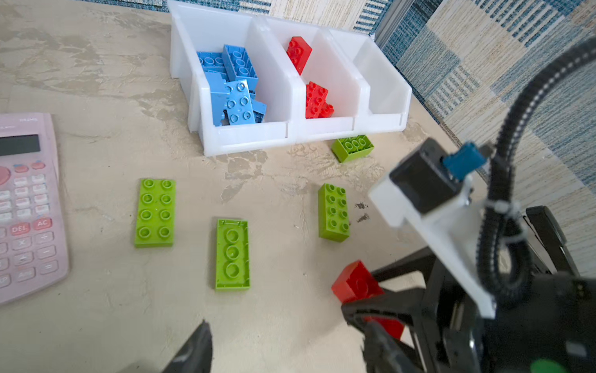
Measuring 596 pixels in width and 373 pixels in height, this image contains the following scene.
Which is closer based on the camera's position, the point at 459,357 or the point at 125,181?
the point at 459,357

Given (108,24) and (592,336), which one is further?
(108,24)

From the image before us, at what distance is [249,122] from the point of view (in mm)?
328

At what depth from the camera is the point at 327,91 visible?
40.1 cm

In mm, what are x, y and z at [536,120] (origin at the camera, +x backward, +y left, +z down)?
(-532, -467, -122)

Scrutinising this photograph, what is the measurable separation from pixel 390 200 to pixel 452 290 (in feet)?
0.216

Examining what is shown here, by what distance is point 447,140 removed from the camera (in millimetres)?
592

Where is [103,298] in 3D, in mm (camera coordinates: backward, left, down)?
(-202, 154, 83)

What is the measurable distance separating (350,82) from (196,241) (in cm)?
30.2

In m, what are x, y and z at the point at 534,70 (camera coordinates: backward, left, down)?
(-0.521, -0.454, -0.209)

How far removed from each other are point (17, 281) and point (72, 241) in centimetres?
4.1

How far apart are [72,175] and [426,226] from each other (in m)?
0.296

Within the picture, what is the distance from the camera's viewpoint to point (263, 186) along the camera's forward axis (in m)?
0.323

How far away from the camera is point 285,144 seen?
1.095ft

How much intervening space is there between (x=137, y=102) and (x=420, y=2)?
2.281 ft

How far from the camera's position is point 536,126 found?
53.4cm

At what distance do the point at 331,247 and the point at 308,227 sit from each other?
0.115ft

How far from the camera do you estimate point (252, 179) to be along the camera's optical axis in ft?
1.050

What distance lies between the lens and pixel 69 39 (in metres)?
0.313

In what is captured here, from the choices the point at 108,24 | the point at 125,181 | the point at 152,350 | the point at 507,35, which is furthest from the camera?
the point at 507,35

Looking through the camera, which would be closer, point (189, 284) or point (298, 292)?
point (189, 284)

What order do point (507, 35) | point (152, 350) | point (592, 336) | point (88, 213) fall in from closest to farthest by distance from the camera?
1. point (592, 336)
2. point (152, 350)
3. point (88, 213)
4. point (507, 35)

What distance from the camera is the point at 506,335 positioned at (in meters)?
0.150
